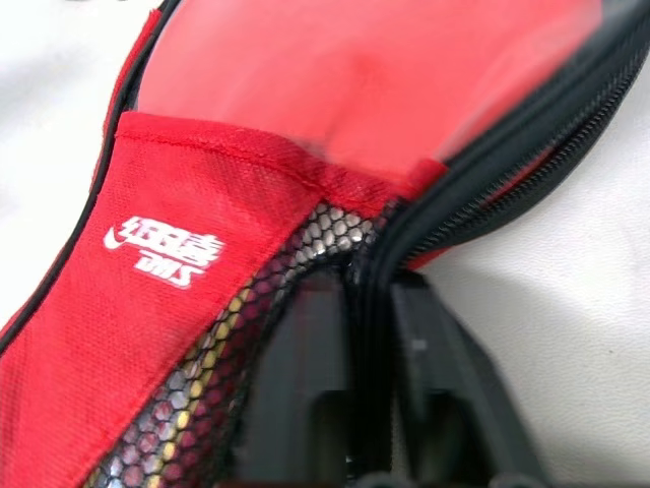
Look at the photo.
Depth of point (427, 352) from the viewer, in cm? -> 6.5 cm
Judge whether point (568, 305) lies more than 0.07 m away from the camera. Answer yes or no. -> yes
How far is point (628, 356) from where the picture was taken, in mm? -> 88 mm
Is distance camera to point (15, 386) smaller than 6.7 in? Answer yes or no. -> yes
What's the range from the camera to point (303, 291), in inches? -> 3.1 in
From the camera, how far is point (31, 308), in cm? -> 11.7 cm
